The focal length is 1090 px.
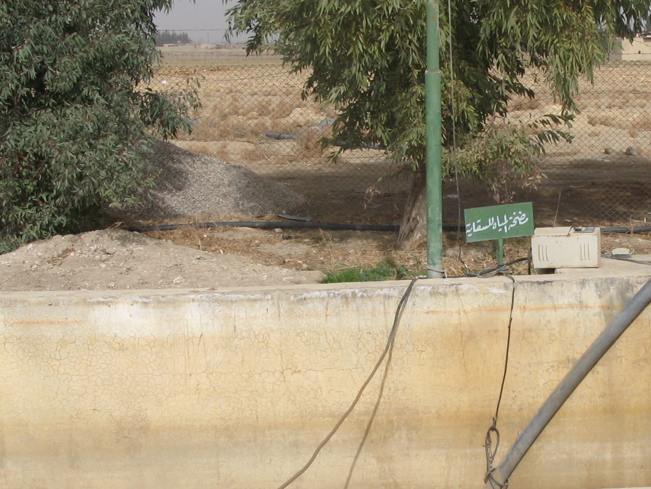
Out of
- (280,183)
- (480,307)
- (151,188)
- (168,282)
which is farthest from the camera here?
(280,183)

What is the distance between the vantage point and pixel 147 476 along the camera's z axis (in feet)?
23.3

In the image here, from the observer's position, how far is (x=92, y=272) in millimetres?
10168

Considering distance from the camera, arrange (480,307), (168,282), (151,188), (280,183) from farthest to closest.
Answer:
(280,183) > (151,188) > (168,282) > (480,307)

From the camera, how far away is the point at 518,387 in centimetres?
692

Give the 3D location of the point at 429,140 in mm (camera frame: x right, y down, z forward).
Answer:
(755, -752, 7897)

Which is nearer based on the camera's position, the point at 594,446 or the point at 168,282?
the point at 594,446

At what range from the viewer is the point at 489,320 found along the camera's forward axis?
22.3 ft

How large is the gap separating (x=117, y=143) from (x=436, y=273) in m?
4.38

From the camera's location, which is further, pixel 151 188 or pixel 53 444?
pixel 151 188

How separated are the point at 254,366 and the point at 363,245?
173 inches

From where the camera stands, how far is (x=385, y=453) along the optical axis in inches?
281

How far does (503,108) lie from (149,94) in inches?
145

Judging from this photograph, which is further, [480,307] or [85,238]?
[85,238]

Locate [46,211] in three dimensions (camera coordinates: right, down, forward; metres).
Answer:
(-2.64, -0.32, 10.93)

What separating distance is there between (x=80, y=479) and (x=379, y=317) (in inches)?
82.8

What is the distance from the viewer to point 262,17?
9.41m

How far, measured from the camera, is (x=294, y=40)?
926cm

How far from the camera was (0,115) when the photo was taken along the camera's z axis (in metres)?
10.7

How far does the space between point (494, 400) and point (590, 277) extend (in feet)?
3.27

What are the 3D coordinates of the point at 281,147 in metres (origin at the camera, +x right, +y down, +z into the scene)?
(-0.80, -1.81, 20.66)

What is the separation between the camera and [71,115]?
10561mm

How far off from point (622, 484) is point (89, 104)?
6.47 metres
